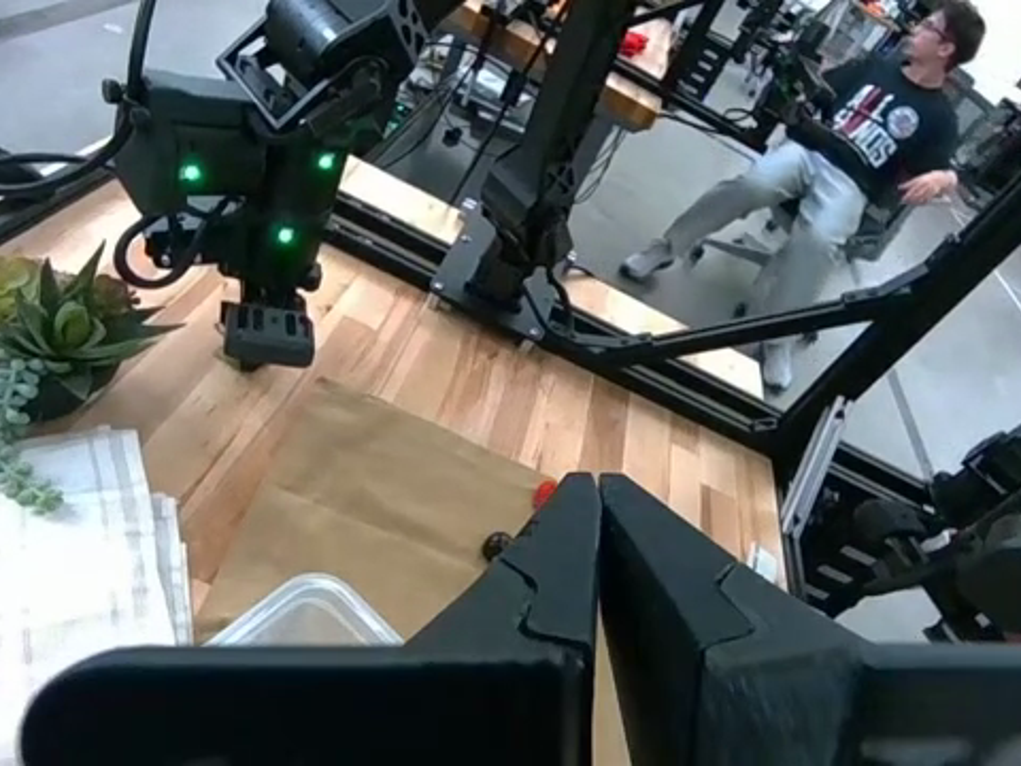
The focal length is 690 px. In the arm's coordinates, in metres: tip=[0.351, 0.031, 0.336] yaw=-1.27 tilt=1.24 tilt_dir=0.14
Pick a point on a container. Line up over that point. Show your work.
Container: at (315, 613)
Where the gripper would land: below the picture
Error right in the picture: about -0.019 m
Error up in the picture: about 0.139 m
Picture right, in the arm's axes = (cos(yaw), sin(yaw)) = (cos(-1.27), sin(-1.27)) = (0.296, -0.955)
Picture up, in the arm's axes = (-sin(yaw), cos(yaw)) = (0.955, 0.296)
Move = error right * picture right + error up * picture up = -0.019 * (0.296, -0.955) + 0.139 * (0.955, 0.296) = (0.127, 0.059) m
Goal = tip + move = (0.351, 0.031) + (0.127, 0.059) = (0.478, 0.090) m
Length of the move = sqrt(0.127^2 + 0.059^2) = 0.140 m
Lined up already (within 0.02 m)? 0.140 >= 0.02, so no
